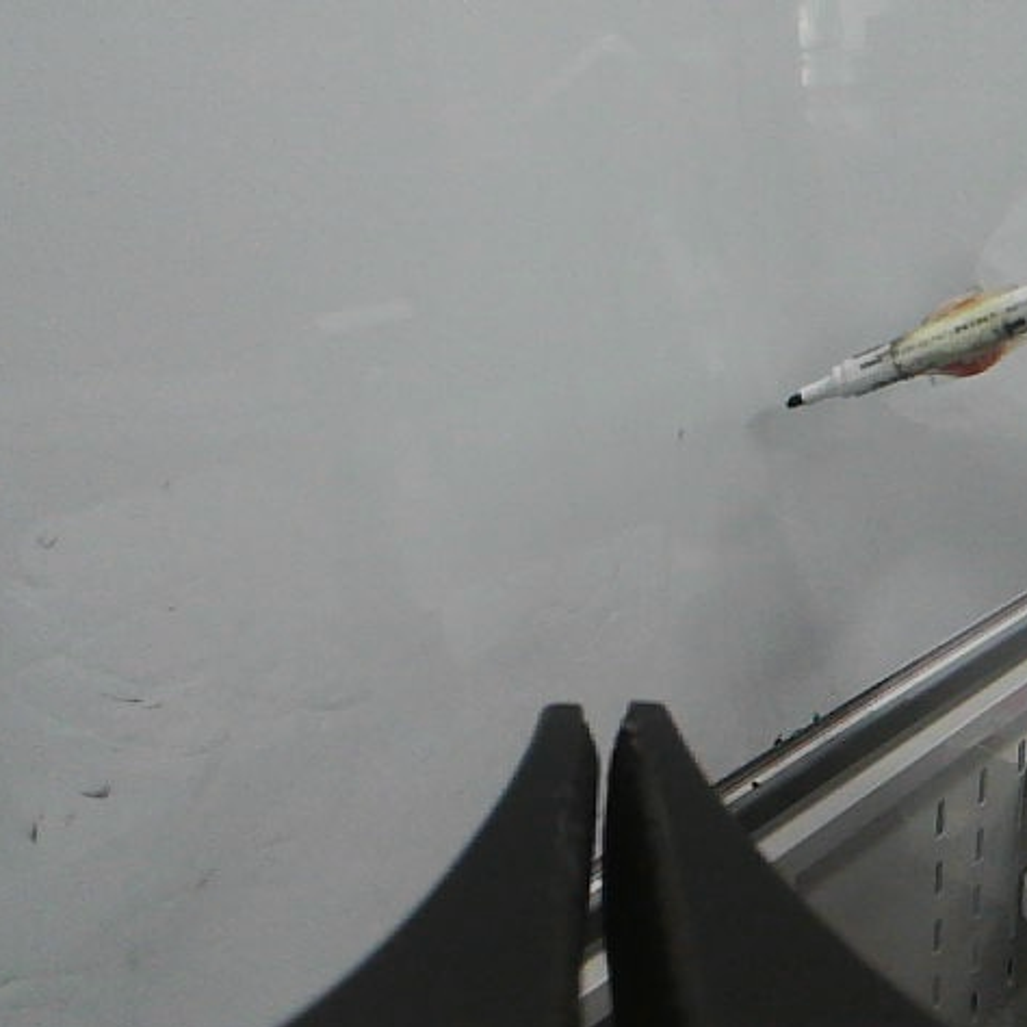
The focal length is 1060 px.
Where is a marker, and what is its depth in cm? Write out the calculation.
Pixel: (965, 334)
Edges: (959, 309), (977, 357)
Size in pixels = √((977 − 959)² + (357 − 309)²) = 51 px
Actual size ≈ 1.8 cm
Depth = focal length × actual size ÷ size in pixels = 1060 × 1.8 ÷ 51 = 37.4 cm
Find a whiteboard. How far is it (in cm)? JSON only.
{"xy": [365, 341], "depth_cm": 31.2}
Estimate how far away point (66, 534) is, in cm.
27.4
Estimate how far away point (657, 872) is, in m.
0.080
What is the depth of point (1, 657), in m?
0.271
